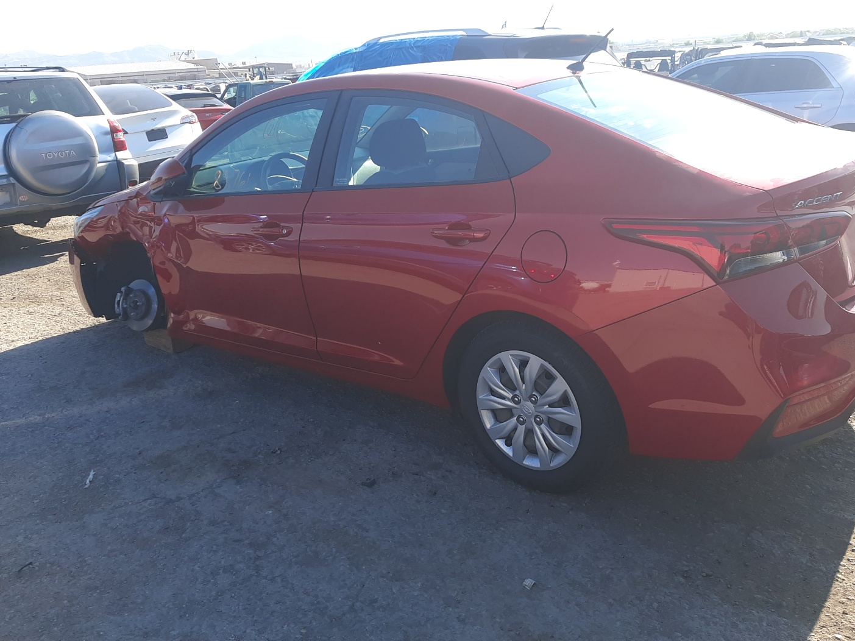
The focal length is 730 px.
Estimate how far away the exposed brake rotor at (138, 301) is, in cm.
398.8
